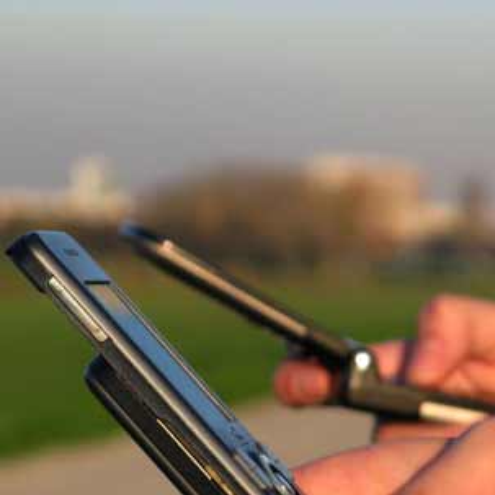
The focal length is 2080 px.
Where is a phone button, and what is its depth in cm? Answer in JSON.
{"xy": [77, 311], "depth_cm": 43.9}
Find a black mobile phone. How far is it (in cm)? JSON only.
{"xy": [330, 347], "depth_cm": 68.7}
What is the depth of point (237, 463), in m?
0.444
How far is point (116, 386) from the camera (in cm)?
44.0
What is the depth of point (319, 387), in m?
0.711
